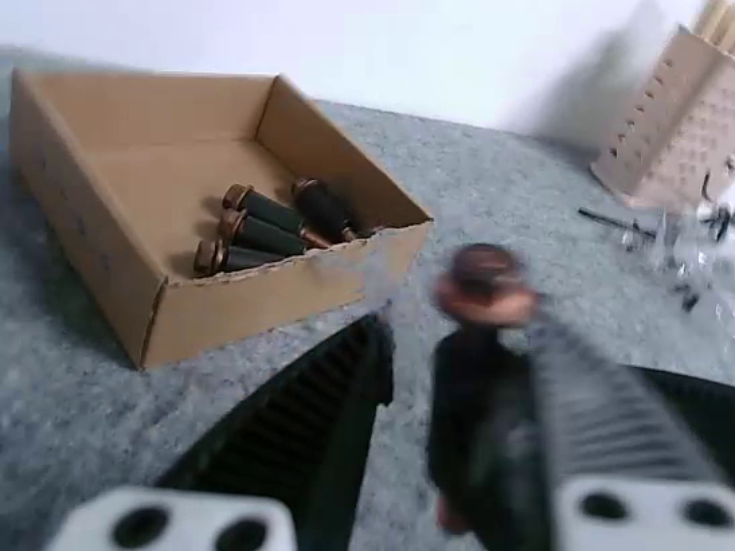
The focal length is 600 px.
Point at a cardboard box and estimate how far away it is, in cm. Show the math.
Location: (129, 157)
Edges: (55, 230), (340, 134)
Apparent size = √((340 − 55)² + (230 − 134)²) = 301 px
Actual size ≈ 15.5 cm
Distance = focal length × actual size ÷ apparent size = 600 × 15.5 ÷ 301 = 30.9 cm
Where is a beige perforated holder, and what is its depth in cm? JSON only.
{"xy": [706, 110], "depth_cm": 53.2}
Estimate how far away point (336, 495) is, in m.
0.090
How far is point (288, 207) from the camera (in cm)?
36.0
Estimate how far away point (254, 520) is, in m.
0.073
